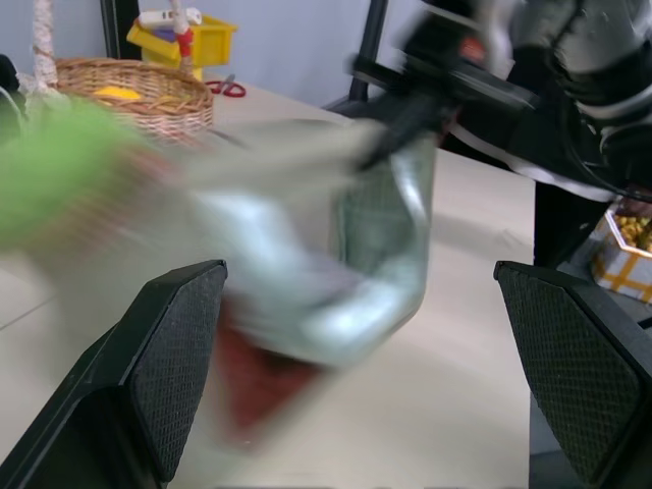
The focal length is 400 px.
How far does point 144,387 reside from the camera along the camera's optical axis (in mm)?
61

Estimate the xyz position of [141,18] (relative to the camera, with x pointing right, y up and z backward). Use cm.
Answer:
(-32.7, 39.8, -70.0)

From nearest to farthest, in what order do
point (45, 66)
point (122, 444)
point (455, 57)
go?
point (122, 444)
point (455, 57)
point (45, 66)

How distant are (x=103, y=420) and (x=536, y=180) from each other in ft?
2.99

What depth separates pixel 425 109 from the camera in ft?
0.75

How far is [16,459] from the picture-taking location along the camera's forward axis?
0.163 feet

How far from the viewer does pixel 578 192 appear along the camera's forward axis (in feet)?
2.51

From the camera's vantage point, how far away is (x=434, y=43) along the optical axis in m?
0.23

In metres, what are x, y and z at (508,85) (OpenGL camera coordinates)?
(0.101, 0.089, -0.221)

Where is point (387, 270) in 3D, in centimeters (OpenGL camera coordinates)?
(3.5, -1.5, -23.2)

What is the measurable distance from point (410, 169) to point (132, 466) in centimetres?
20.1

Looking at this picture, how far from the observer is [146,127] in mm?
439

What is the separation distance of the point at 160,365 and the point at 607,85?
0.35 metres

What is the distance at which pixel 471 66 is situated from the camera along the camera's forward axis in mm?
226

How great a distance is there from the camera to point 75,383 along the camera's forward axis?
0.06 meters

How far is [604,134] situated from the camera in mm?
340

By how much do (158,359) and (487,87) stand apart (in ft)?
0.72

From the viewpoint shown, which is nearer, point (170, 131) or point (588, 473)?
point (588, 473)

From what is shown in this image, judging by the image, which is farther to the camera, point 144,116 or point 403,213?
point 144,116

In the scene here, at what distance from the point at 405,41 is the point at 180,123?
31.3 cm

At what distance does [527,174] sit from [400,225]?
70.3 centimetres

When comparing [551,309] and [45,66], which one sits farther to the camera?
[45,66]

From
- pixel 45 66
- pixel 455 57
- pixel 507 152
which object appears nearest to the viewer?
pixel 455 57
